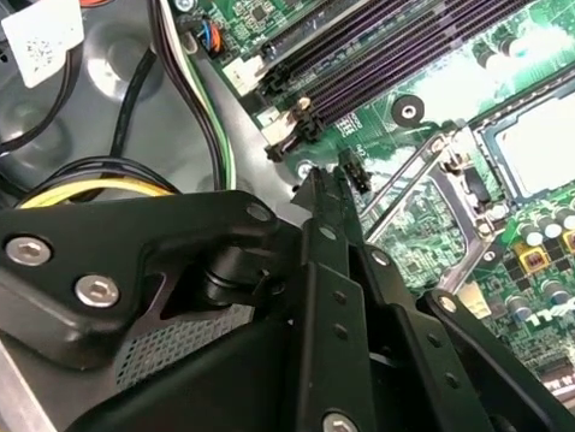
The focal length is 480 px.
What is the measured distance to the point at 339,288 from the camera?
0.316ft

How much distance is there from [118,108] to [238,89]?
52mm

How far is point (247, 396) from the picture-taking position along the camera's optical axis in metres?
0.070

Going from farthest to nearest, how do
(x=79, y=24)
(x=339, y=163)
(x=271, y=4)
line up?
(x=339, y=163) > (x=271, y=4) > (x=79, y=24)

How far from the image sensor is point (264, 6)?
0.158 m

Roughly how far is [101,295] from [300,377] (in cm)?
3.2

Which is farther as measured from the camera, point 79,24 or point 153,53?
point 153,53

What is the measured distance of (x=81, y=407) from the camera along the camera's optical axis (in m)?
0.066

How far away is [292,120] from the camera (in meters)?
0.162

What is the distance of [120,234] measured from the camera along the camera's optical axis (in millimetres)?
86

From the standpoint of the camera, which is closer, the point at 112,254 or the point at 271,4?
the point at 112,254

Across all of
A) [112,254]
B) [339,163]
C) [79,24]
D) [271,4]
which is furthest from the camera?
[339,163]

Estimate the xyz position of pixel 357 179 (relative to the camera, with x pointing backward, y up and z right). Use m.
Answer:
(-0.183, 0.014, 0.027)

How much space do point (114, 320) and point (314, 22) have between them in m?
0.110

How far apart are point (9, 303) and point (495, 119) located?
0.162 metres

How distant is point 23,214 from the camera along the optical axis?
0.078m

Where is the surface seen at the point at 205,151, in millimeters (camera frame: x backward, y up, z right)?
(-195, 26, -34)

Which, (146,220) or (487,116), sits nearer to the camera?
(146,220)

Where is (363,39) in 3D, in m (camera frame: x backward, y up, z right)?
(-0.160, 0.059, 0.025)

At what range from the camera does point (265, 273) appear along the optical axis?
112mm

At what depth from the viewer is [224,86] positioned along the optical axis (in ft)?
0.588

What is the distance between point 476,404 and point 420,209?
0.121 metres

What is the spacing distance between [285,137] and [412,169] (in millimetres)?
54
